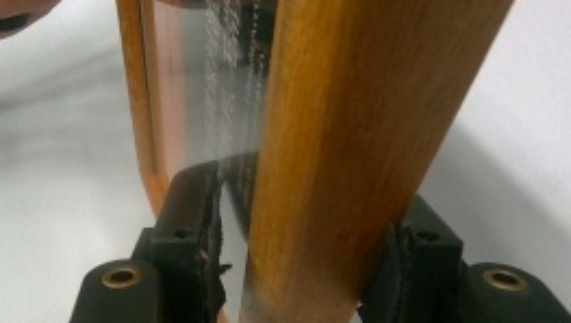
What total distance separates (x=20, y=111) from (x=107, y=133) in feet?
0.26

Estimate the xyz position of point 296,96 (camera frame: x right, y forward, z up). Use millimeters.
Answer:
(1, 57, 8)

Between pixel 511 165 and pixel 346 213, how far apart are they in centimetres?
16.5

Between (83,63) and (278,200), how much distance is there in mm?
294

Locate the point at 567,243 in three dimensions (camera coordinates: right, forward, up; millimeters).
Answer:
(106, 187, -31)

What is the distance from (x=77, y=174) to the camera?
9.96 inches

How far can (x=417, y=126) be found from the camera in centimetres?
6.5

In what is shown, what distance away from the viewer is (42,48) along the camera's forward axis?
33.7 centimetres

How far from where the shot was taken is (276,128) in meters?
0.06

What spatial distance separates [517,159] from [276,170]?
179mm

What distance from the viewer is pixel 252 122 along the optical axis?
0.250ft

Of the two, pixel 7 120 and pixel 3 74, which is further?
pixel 3 74

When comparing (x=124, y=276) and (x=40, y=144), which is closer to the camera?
(x=124, y=276)

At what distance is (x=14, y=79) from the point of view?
32.2 centimetres

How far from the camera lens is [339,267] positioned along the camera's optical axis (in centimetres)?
8.0

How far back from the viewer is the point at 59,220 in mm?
235

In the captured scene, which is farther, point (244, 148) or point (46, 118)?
point (46, 118)

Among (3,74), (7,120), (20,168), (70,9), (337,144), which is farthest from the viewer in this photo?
(70,9)

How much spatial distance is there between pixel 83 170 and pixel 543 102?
234mm

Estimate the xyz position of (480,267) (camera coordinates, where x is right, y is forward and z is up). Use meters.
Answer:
(0.030, 0.076, -0.017)

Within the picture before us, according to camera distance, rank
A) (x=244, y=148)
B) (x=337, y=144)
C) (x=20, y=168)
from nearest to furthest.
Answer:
(x=337, y=144) < (x=244, y=148) < (x=20, y=168)

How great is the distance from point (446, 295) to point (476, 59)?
0.118 feet

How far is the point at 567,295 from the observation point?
175mm
